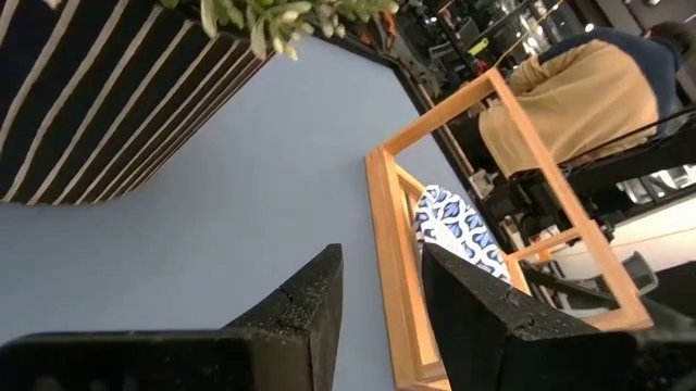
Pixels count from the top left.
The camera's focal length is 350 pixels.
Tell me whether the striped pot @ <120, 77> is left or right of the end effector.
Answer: left
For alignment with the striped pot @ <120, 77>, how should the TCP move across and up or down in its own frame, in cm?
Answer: You'd move 8 centimeters to the left and 5 centimeters up.
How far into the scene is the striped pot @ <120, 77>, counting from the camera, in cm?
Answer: That's 10 centimeters.
